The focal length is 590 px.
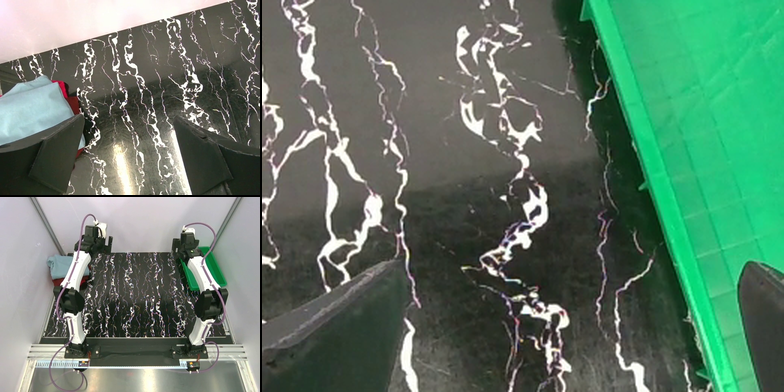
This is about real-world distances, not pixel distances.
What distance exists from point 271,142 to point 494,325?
19.0cm

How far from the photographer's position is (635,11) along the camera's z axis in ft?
1.358

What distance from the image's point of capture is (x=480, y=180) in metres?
0.396

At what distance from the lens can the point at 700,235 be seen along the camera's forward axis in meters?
0.388

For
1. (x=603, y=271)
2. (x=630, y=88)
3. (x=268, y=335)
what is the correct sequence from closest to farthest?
(x=268, y=335), (x=630, y=88), (x=603, y=271)

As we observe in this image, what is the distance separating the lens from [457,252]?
1.274 feet

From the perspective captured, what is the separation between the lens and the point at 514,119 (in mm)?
403

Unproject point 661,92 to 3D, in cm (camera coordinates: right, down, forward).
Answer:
(9.7, -7.2, 40.5)

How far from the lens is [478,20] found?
0.415 meters

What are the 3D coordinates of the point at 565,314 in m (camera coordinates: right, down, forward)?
(0.028, 0.077, 0.381)

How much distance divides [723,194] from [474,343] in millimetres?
193

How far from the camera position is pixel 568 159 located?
39.8cm

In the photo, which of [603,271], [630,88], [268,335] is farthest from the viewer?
[603,271]

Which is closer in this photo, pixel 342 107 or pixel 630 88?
pixel 630 88

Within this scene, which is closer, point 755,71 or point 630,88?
point 630,88

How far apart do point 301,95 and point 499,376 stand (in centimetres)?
22.7

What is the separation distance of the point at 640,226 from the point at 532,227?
0.237ft

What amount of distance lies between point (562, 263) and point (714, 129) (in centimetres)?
14.1

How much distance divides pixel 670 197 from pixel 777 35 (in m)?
0.167

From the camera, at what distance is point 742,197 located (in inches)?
15.43

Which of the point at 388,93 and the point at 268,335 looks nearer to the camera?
the point at 268,335

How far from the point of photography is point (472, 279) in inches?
15.17

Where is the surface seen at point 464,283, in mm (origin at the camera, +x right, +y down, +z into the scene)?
(-38, 56, 385)
